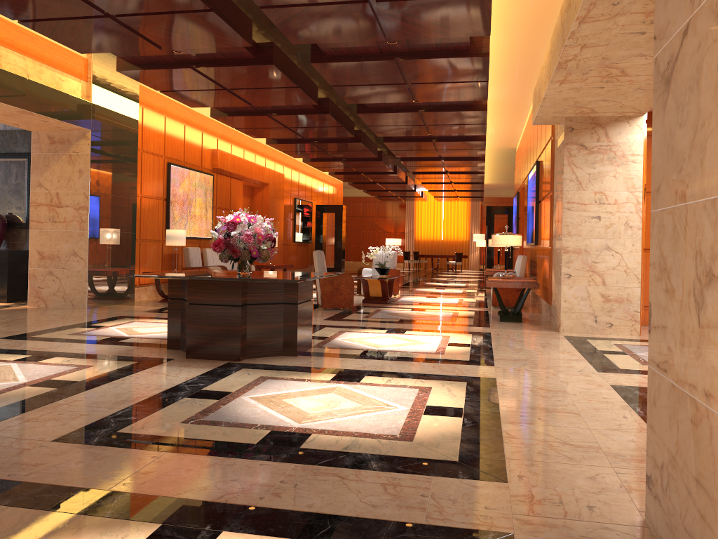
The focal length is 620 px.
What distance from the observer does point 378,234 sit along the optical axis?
33260 millimetres

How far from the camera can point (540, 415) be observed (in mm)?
3906

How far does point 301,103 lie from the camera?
9.82m

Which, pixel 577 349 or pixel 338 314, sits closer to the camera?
pixel 577 349

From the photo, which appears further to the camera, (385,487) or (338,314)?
(338,314)

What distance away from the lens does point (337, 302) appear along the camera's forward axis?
999 cm

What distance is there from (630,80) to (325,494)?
526 cm

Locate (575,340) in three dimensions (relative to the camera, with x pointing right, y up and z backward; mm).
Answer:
(2524, -1112, -7251)

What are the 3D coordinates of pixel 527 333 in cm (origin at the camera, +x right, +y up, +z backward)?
(211, -111, -778)

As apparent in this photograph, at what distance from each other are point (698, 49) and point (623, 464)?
2.02 meters

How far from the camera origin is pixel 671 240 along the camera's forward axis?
2148mm

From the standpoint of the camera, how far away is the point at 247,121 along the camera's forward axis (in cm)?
1136

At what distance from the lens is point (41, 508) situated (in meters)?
2.40

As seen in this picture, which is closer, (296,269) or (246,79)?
(246,79)

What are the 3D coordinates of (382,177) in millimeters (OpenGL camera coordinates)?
(752, 2156, -19885)

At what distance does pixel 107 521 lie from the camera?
2.29 meters

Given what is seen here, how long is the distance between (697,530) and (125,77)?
1051 cm

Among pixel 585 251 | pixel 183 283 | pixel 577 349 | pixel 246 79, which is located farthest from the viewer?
pixel 246 79

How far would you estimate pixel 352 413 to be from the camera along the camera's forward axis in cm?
385

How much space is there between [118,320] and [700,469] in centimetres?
764

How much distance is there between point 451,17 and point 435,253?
26890mm

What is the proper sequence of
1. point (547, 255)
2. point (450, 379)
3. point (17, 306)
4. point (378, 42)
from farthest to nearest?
point (17, 306), point (547, 255), point (378, 42), point (450, 379)

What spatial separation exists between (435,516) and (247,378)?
2663 mm
